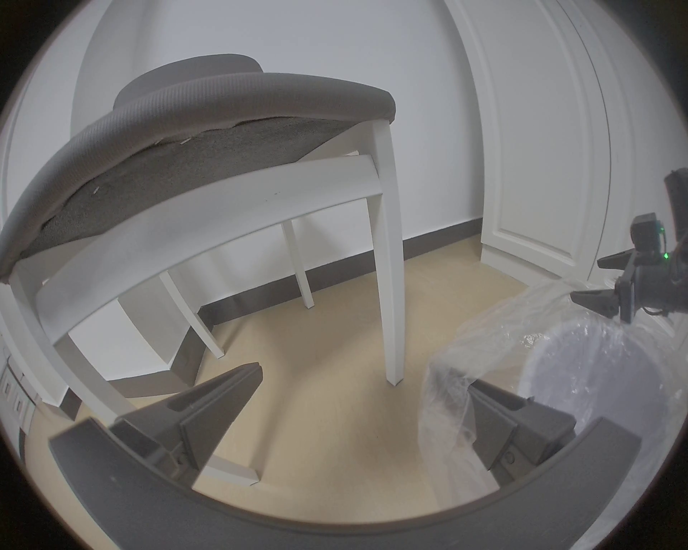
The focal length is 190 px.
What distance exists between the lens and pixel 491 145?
16.04 inches

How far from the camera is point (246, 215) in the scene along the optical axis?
107mm

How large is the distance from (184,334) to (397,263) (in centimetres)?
61.0

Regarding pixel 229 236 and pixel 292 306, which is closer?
pixel 229 236

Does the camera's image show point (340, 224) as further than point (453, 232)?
No

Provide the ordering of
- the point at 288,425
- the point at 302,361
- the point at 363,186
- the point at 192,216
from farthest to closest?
the point at 302,361
the point at 288,425
the point at 363,186
the point at 192,216

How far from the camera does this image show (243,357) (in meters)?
0.46

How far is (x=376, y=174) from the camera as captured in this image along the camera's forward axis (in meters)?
0.16

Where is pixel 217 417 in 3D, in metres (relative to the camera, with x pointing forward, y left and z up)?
(0.053, 0.050, -0.056)

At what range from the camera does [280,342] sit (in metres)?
0.50

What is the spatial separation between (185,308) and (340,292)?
19.02 inches

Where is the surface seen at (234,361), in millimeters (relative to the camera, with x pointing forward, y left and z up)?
(453, 314, -246)

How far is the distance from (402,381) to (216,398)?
14.53 inches

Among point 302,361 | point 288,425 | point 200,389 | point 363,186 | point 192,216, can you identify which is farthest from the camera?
point 302,361

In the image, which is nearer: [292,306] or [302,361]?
[302,361]

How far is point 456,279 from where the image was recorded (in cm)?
59.1

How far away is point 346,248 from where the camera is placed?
0.68 meters

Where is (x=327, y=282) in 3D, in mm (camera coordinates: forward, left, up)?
(696, 63, -26)

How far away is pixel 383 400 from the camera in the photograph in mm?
310

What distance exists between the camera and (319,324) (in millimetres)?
535

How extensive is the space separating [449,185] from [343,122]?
78.2cm

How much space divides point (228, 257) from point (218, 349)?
0.954 ft

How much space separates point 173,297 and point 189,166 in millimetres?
400
